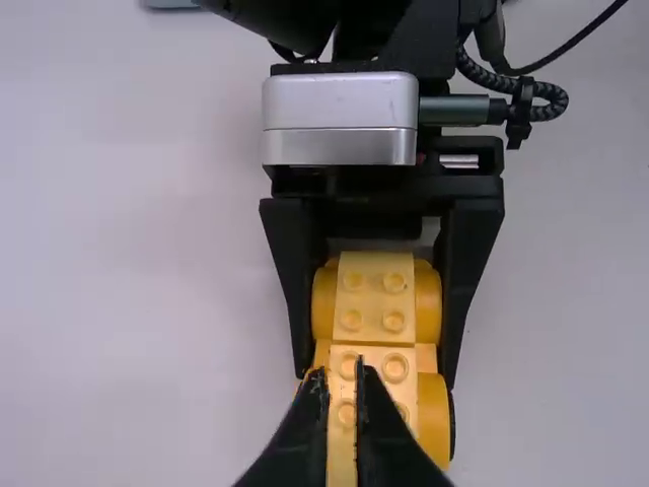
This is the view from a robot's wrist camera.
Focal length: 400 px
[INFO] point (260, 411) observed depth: 17.9 centimeters
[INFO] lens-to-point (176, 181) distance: 26.0 centimeters
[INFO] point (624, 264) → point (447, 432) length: 14.6 centimeters
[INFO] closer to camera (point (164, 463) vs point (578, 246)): point (164, 463)
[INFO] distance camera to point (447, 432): 13.7 centimeters
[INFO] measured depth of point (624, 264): 20.9 centimeters
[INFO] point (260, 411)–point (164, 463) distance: 4.5 centimeters
